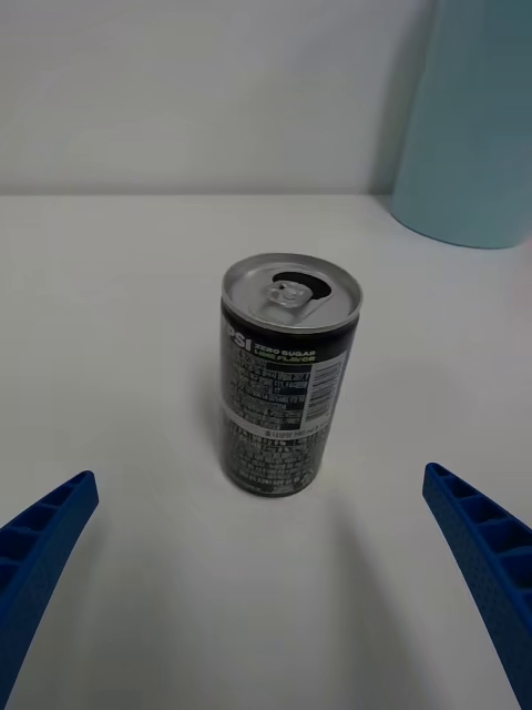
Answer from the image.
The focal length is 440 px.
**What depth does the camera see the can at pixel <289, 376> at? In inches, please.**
6.0 in

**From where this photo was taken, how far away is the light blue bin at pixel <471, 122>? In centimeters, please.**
37.7 cm

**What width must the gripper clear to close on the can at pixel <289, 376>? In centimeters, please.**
4.7 cm

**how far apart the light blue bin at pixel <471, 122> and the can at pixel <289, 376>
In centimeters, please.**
35.4 cm

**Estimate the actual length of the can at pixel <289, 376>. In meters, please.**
0.106 m

